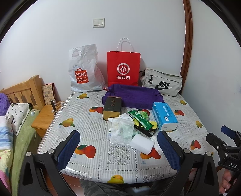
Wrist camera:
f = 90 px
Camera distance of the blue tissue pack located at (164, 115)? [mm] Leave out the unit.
389

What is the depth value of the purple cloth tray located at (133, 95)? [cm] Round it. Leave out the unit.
63

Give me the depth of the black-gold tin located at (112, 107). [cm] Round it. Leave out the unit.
41

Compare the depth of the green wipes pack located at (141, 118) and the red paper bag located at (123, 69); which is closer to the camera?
green wipes pack

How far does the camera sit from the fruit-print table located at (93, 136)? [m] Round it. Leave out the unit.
0.36

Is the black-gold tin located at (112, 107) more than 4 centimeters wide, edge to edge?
yes

